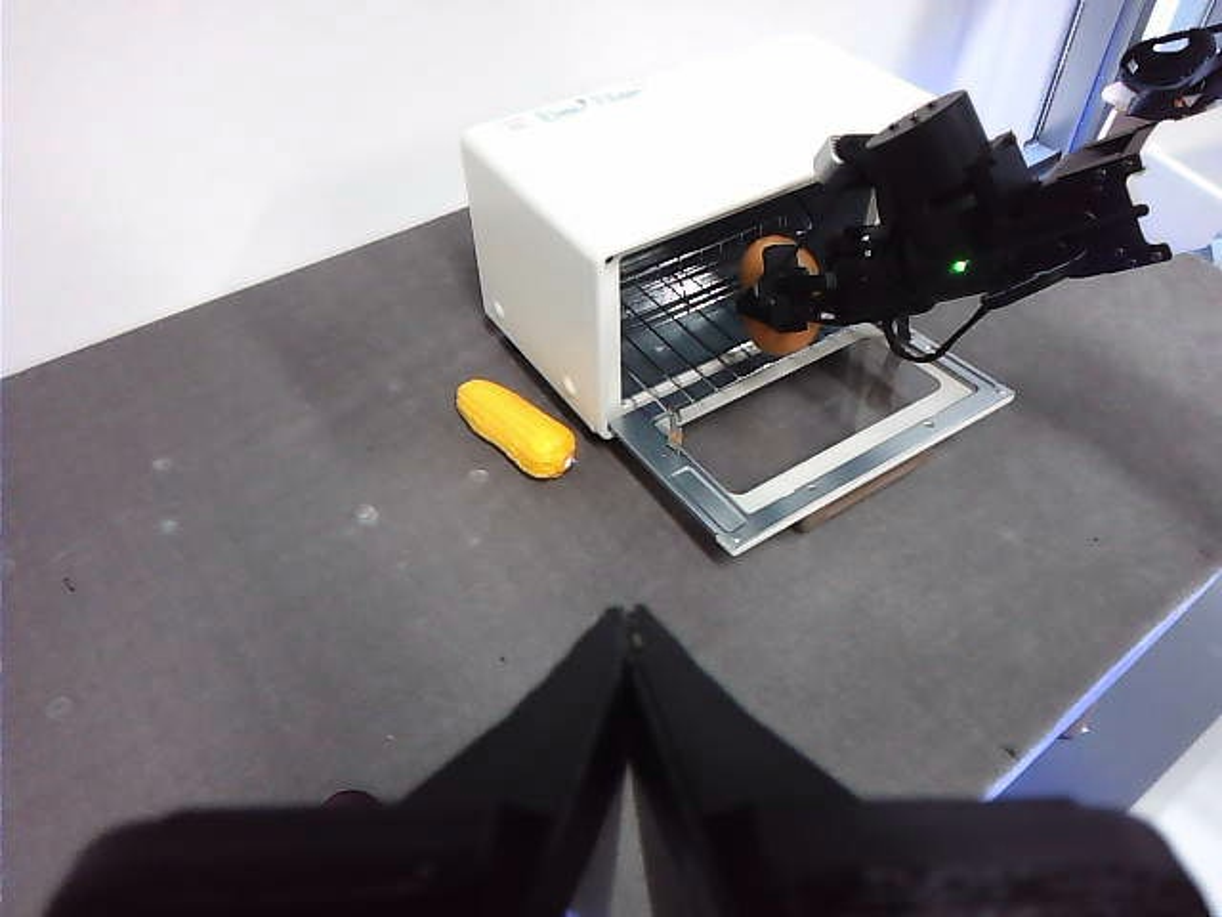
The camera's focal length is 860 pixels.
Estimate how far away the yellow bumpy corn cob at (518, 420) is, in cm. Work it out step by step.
Physical size ≈ 4.3 cm
Edge pixels: (500, 448), (529, 404)
Apparent size = √((529 − 500)² + (448 − 404)²) = 53 px
Depth = focal length × physical size / apparent size = 860 × 4.3 / 53 = 69.8 cm
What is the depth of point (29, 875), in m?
0.489
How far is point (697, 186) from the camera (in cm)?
60.4
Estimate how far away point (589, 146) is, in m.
0.644
